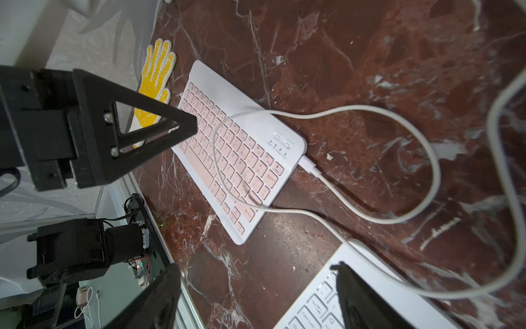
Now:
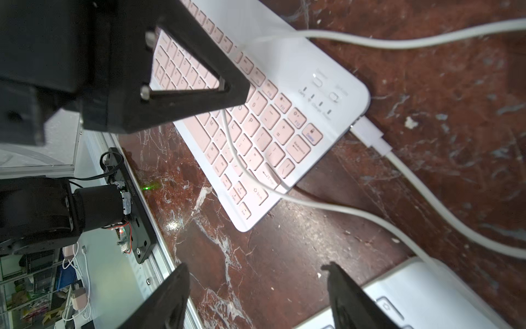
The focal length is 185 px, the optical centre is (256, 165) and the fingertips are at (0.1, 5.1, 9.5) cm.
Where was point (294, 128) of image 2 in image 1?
[267, 165]
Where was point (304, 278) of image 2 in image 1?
[284, 273]
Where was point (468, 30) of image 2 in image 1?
[345, 107]
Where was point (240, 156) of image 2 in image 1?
[235, 188]
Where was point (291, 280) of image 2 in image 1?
[276, 277]
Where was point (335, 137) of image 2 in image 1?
[290, 169]
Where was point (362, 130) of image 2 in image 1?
[304, 163]
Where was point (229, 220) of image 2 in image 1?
[229, 238]
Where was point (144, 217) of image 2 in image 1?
[160, 249]
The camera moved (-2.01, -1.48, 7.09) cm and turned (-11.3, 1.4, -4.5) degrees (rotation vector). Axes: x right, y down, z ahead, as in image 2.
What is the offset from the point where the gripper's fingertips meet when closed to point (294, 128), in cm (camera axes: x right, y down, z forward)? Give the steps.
In image 1: (267, 165)
Lens distortion: small
Corrected for the turn = (267, 165) rotated by (11.3, -1.4, 4.5) degrees = (264, 129)
Parallax in x = 264 - 294 = -30 px
Pixels from centre = 264 - 256 = 8 px
Depth = (focal length · move right - pixels from centre · move ahead) / parallax = (185 · (-2.01) - 8 · 7.09) / (-30) = (-371.85 - 56.72) / (-30) = -428.57 / (-30) = 14.3 cm
Right of the camera ≈ 2.9 cm
Down from the camera ≈ -2.7 cm
From the fingertips = (right, down, depth) - fingertips = (2.9, -2.7, 14.3) - (0.1, 5.1, 9.5) = (2.8, -7.8, 4.8) cm
Between the fingers? no
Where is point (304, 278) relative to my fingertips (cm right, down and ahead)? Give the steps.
In image 1: (284, 273)
Lens distortion: small
Corrected for the turn = (284, 273) rotated by (11.3, -1.4, 4.5) degrees = (271, 230)
Parallax in y = 230 - 278 = -48 px
Pixels from centre = 230 - 165 = 65 px
Depth = (focal length · move down - pixels from centre · move ahead) / parallax = (185 · (-1.48) - 65 · 7.09) / (-48) = (-273.8 - 460.85) / (-48) = -734.65 / (-48) = 15.3 cm
Right of the camera ≈ 3.9 cm
Down from the camera ≈ 8.7 cm
From the fingertips = (right, down, depth) - fingertips = (3.9, 8.7, 15.3) - (0.1, 5.1, 9.5) = (3.8, 3.6, 5.8) cm
Between the fingers? no
